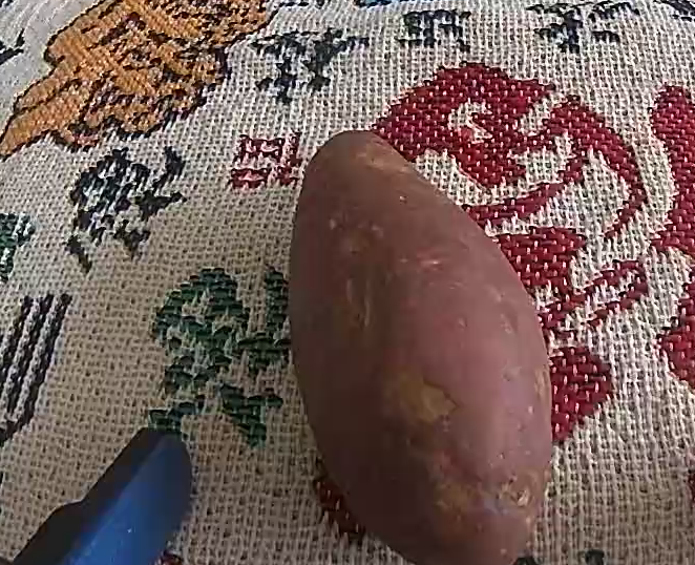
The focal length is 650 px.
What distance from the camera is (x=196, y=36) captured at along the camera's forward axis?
194 millimetres

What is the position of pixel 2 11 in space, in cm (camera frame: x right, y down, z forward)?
(-15.7, -11.3, 23.7)

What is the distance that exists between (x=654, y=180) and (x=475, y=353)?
8.2cm

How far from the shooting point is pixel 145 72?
0.19 m

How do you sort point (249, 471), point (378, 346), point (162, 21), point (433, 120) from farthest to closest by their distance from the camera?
point (162, 21), point (433, 120), point (249, 471), point (378, 346)

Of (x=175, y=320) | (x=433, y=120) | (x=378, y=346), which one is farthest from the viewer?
(x=433, y=120)

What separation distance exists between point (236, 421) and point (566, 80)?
118 mm

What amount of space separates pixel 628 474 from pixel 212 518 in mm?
75

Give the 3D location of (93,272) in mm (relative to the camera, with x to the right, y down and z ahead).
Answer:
(-61, -2, 147)

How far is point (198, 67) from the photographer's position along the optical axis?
7.27 inches

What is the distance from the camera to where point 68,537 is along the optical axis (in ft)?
0.26

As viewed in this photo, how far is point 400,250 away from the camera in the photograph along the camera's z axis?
0.311 ft

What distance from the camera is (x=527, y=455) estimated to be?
0.269 feet

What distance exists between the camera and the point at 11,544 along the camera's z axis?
0.369ft

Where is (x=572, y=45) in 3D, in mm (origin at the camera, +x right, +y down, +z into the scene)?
(62, -67, 166)

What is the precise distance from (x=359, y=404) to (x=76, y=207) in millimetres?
110

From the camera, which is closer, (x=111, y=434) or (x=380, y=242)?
(x=380, y=242)

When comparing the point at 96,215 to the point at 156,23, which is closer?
the point at 96,215

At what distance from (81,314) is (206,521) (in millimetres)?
58

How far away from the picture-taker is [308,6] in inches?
7.64

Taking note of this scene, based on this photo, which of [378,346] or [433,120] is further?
[433,120]

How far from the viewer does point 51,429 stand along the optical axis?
0.413 ft

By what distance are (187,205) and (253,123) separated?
0.03 m
